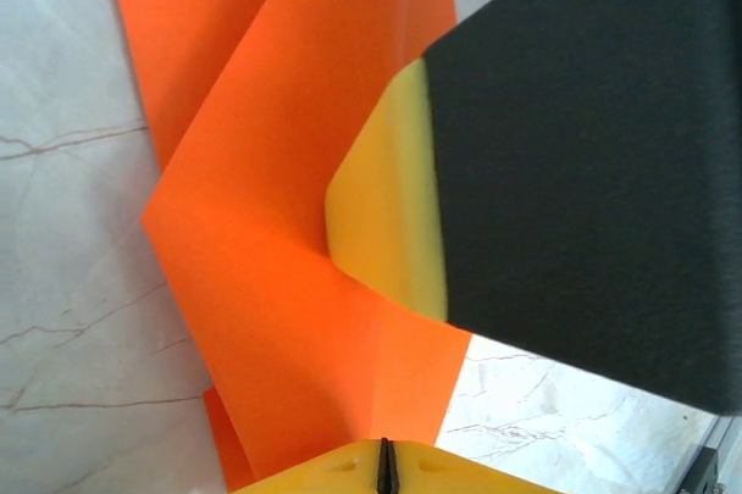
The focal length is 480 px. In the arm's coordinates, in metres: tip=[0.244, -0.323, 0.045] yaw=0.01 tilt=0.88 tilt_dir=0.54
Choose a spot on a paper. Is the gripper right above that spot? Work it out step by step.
Paper: pixel (270, 259)
Where the gripper would land: (316, 436)
Error right in the picture ≈ -0.012 m
Error up in the picture ≈ 0.039 m
Picture right, in the arm's axes = (cos(yaw), sin(yaw)) = (cos(0.01), sin(0.01)) = (1.000, 0.010)
Picture up, in the arm's axes = (-sin(yaw), cos(yaw)) = (-0.010, 1.000)
Move = error right × picture right + error up × picture up = -0.012 × (1.000, 0.010) + 0.039 × (-0.010, 1.000) = (-0.012, 0.039) m
Target = tip + move = (0.244, -0.323) + (-0.012, 0.039) = (0.232, -0.284) m
Length of the move = √((-0.012)² + 0.039²) = 0.041 m
Lined up (within 0.02 m)? 0.041 ≥ 0.02, so no
